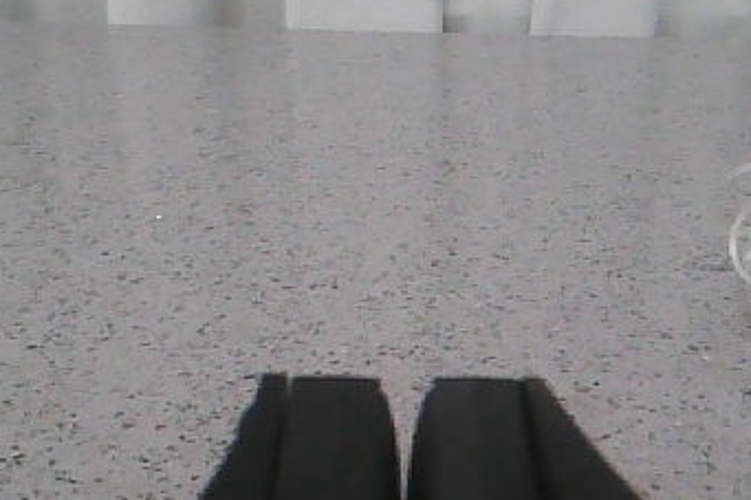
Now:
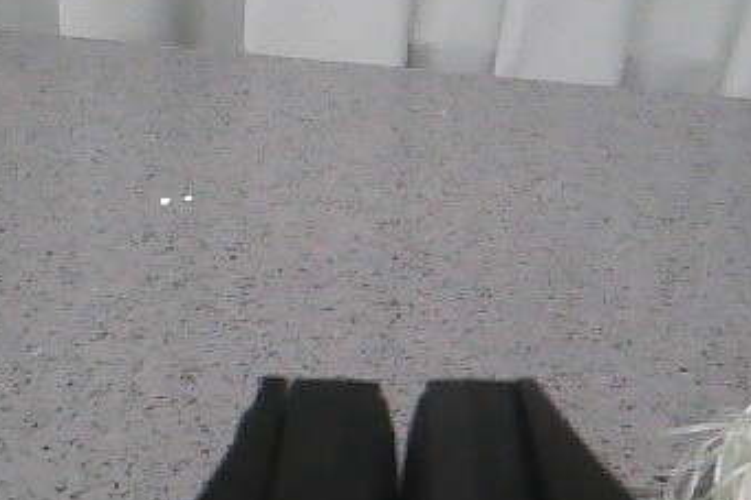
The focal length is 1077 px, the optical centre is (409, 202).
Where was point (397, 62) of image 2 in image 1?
[434, 29]
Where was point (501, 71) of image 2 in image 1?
[536, 31]
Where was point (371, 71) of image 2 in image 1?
[408, 39]
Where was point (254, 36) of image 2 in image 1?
[294, 12]
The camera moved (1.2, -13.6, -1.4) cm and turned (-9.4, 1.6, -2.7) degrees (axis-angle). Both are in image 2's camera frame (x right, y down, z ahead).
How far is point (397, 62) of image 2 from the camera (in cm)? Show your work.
In image 1: (434, 29)
Lens distortion: small
Without the rotation = (434, 29) rotated by (9.4, -1.6, 2.7) degrees = (417, -158)
Disparity in y = -158 - 62 = -220 px
Pixels from centre = -158 - 202 = -360 px
Depth = (focal length * move down - pixels from centre * move ahead) / disparity = (1077 * (-13.6) - (-360) * (-1.4)) / (-220) = (-14647.2 - 504) / (-220) = -15151.2 / (-220) = 68.9 cm
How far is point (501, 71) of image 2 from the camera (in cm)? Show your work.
In image 1: (536, 31)
Lens distortion: small
Without the rotation = (536, 31) rotated by (9.4, -1.6, 2.7) degrees = (523, -150)
Disparity in y = -150 - 71 = -221 px
Pixels from centre = -150 - 202 = -352 px
Depth = (focal length * move down - pixels from centre * move ahead) / disparity = (1077 * (-13.6) - (-352) * (-1.4)) / (-221) = (-14647.2 - 492.8) / (-221) = -15140 / (-221) = 68.5 cm
